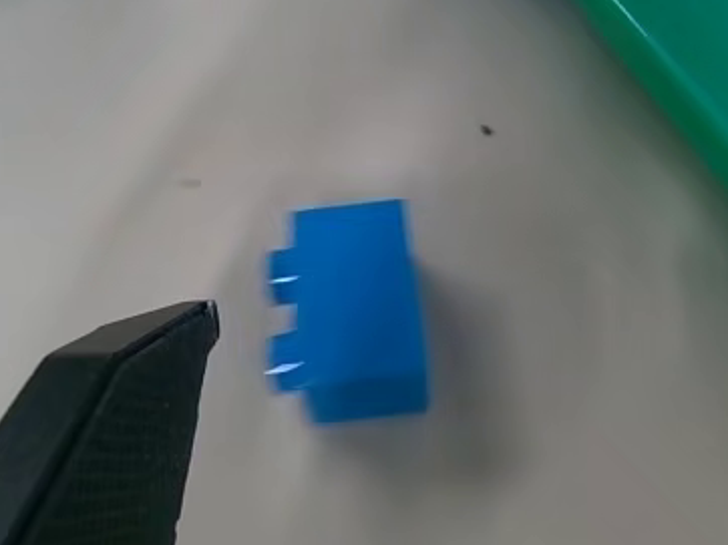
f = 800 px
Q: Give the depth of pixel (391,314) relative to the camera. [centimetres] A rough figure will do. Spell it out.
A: thirteen centimetres
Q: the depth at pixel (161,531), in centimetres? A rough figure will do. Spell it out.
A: eight centimetres
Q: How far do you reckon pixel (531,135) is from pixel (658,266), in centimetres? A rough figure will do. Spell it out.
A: four centimetres
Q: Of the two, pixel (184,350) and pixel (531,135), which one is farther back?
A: pixel (531,135)
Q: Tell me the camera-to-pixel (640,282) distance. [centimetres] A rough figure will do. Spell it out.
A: fifteen centimetres
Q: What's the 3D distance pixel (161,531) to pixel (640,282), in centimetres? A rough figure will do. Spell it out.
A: ten centimetres
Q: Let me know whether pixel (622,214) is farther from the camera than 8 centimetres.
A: yes
